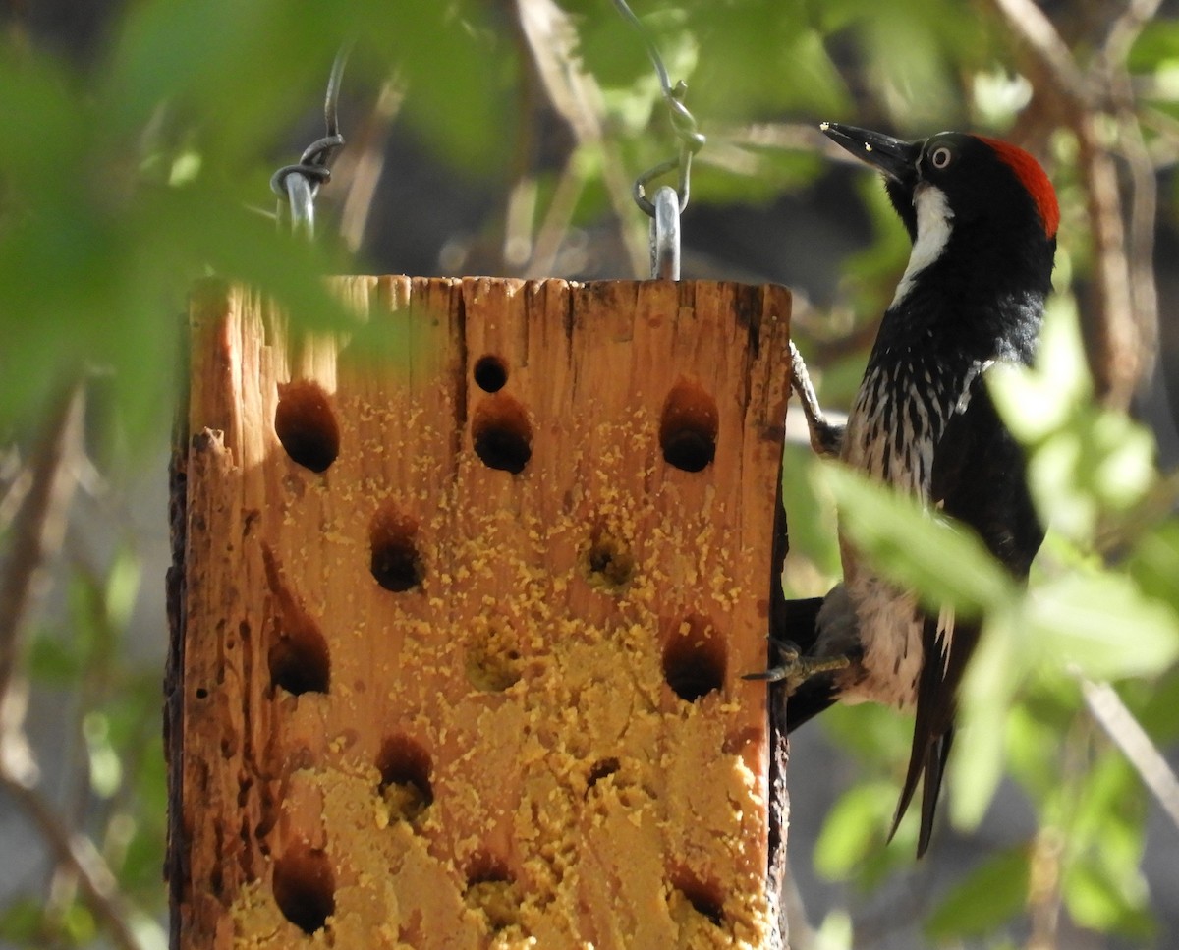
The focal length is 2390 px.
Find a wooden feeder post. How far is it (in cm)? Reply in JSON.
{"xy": [478, 621], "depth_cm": 49.0}
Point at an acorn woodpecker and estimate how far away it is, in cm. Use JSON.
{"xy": [927, 429], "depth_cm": 60.9}
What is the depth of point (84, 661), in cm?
72.0
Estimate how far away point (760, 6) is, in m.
0.350
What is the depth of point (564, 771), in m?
0.486
